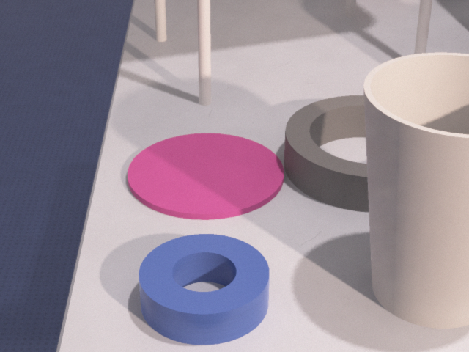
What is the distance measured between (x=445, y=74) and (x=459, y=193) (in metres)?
0.082

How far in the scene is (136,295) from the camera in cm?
45.4

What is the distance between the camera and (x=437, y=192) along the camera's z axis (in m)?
0.384

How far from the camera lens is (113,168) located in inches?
22.09

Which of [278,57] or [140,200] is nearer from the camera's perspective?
[140,200]

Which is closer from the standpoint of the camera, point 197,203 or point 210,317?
point 210,317

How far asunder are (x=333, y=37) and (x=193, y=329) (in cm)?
38.9

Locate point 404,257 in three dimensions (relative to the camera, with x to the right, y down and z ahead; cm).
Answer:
(7.9, 3.8, 41.5)

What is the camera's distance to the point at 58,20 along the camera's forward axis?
2.918 meters

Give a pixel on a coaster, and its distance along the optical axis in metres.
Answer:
(205, 176), 0.545 metres

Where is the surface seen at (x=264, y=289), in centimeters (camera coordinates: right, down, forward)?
(1.4, 5.4, 42.8)

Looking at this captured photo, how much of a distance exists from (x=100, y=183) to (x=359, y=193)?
6.22 inches

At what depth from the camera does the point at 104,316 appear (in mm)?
440

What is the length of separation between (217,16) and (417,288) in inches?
16.67

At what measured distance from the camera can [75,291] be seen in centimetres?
45.6

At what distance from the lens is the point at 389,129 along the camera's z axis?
1.255 ft

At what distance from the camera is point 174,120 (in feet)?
2.022
